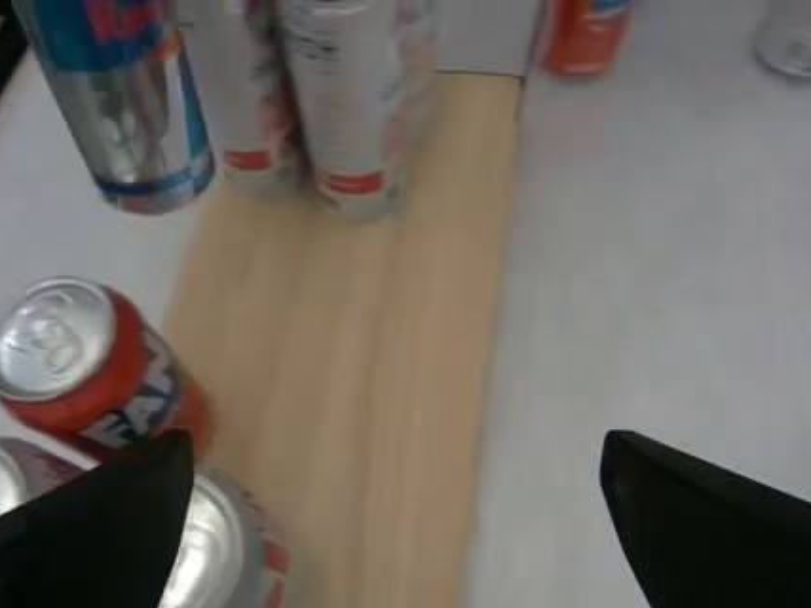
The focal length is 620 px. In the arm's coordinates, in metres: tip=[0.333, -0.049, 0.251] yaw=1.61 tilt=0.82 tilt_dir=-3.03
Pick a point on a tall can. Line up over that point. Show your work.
Tall can: at (105, 40)
Where the gripper would land: (391, 584)
Gap right in the picture ≈ -0.091 m
Gap up in the picture ≈ 0.155 m
Picture right, in the arm's axes = (cos(yaw), sin(yaw)) = (cos(1.61), sin(1.61)) = (-0.039, 0.999)
Picture up, in the arm's axes = (-sin(yaw), cos(yaw)) = (-0.999, -0.039)
Move = gap right × picture right + gap up × picture up = -0.091 × (-0.039, 0.999) + 0.155 × (-0.999, -0.039) = (-0.151, -0.097) m
New position = tip + move = (0.333, -0.049) + (-0.151, -0.097) = (0.182, -0.146) m
Length of the move = √((-0.151)² + (-0.097)²) = 0.179 m
Lined up before moving (within 0.02 m)? 0.179 ≥ 0.02, so no
